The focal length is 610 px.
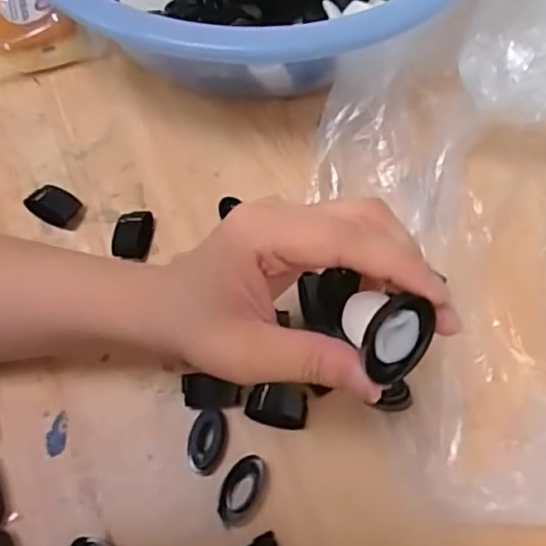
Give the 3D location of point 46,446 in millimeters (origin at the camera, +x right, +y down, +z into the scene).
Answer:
(-124, 94, 355)

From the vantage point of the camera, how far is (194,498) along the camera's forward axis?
1.119ft

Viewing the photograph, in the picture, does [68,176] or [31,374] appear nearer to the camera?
[31,374]

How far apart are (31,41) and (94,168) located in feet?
0.366

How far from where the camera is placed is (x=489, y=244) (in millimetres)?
380

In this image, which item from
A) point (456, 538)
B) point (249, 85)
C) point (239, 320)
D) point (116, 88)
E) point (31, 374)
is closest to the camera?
point (239, 320)

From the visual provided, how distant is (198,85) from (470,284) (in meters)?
0.238

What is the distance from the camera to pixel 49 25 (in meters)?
0.436

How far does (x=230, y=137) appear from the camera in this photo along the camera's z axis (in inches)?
17.48

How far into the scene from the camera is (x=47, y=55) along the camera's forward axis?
17.64 inches

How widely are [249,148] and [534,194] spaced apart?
20.5cm

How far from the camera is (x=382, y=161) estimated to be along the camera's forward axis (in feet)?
1.357

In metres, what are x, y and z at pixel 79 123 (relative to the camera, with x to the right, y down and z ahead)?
(-0.143, -0.112, 0.447)

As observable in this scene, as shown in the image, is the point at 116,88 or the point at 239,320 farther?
the point at 116,88

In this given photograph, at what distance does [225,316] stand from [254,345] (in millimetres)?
16

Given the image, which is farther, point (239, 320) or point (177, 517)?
point (177, 517)

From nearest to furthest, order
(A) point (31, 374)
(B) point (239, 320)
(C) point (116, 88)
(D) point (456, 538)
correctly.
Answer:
(B) point (239, 320)
(D) point (456, 538)
(A) point (31, 374)
(C) point (116, 88)

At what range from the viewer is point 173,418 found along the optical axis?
354mm

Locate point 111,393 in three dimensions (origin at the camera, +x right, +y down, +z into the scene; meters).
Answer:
(-0.092, 0.067, 0.364)

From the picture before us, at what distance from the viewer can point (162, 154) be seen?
0.435 meters

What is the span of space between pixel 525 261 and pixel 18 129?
372mm

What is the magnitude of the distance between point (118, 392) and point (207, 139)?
189mm

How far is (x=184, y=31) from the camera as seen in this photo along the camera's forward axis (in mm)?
332
